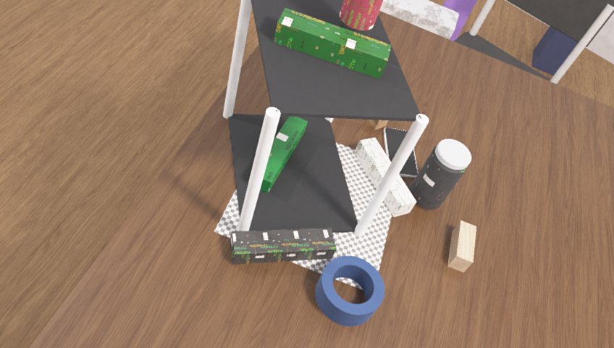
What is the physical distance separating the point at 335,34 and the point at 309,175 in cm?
36.1

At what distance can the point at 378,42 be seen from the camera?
2.823 feet

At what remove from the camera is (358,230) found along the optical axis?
105.3cm

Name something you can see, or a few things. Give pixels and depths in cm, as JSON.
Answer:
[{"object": "box", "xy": [376, 171], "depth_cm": 114.2}]

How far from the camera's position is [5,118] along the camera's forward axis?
1969 millimetres

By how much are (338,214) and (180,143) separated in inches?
46.14

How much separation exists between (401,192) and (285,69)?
416mm

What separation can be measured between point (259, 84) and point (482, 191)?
58.1cm

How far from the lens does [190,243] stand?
964mm

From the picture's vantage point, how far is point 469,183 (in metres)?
1.23

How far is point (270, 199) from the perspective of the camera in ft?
3.48

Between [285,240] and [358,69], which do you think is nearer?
[358,69]

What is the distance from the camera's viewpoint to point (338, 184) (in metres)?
1.13

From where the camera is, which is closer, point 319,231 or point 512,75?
point 319,231

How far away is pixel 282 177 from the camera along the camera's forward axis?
3.620ft

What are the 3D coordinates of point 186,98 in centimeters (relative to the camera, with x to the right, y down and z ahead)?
(-51.0, -31.7, 225.0)

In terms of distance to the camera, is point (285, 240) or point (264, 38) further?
point (285, 240)

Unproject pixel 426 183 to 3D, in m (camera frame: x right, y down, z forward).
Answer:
(0.246, 0.020, 1.100)
